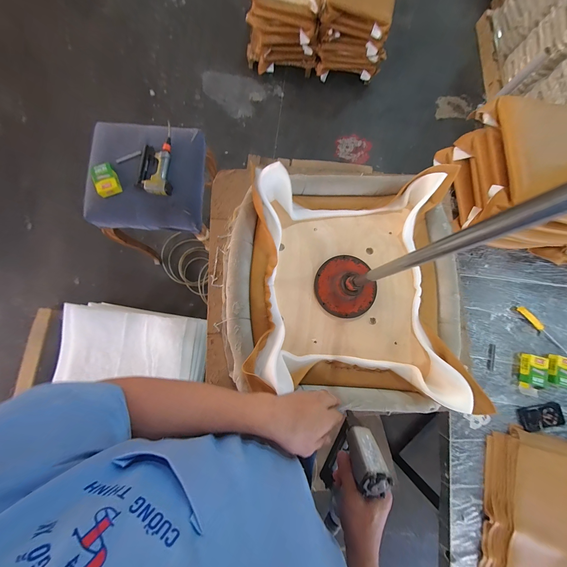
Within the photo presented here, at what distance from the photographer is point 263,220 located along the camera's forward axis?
531 mm

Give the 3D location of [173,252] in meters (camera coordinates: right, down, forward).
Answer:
(-0.759, -0.212, 1.649)

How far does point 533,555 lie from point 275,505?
4.059 feet

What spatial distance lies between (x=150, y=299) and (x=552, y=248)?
2.168 meters

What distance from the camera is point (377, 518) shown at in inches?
14.45

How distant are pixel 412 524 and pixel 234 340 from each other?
206.7 cm

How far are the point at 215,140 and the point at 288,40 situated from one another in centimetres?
77.3

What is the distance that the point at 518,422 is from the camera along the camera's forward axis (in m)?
0.888

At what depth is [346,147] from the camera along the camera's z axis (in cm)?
180.2

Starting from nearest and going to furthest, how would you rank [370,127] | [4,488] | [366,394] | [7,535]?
[7,535] → [4,488] → [366,394] → [370,127]

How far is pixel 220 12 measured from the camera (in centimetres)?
158.9

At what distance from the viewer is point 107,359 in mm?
1096

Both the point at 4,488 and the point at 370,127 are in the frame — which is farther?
the point at 370,127

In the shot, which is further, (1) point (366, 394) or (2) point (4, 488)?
(1) point (366, 394)

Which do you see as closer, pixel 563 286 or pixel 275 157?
pixel 563 286

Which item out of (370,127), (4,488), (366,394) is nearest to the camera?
(4,488)

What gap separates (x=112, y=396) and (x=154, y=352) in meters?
0.936

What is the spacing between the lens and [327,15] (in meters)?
1.421

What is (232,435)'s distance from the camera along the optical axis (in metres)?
0.337

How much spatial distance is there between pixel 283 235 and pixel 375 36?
1780 millimetres

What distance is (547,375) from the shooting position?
88.3 cm

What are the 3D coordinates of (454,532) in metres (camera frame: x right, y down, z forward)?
(0.594, 0.865, 0.829)

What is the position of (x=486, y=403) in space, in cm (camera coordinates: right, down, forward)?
(39.1, 23.2, 46.0)
